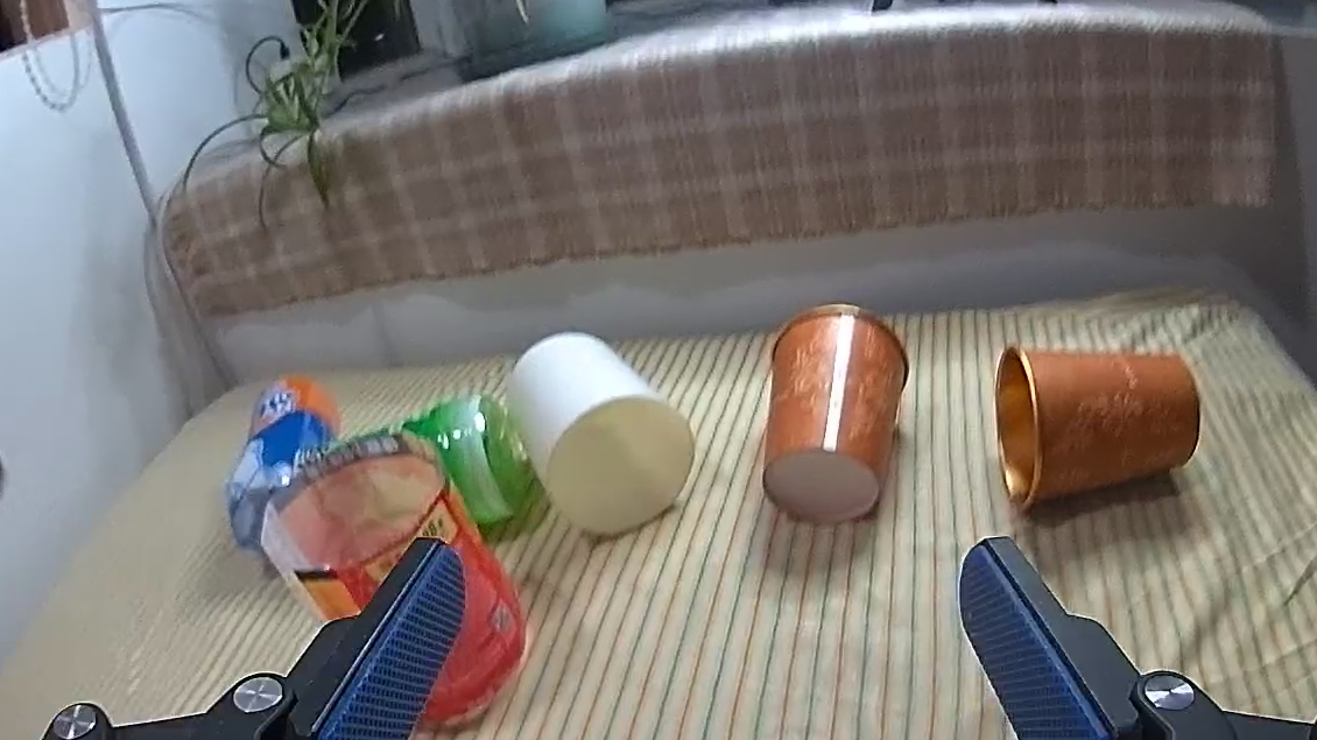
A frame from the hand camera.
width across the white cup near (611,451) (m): 0.07
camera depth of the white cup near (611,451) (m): 0.32
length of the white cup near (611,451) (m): 0.11
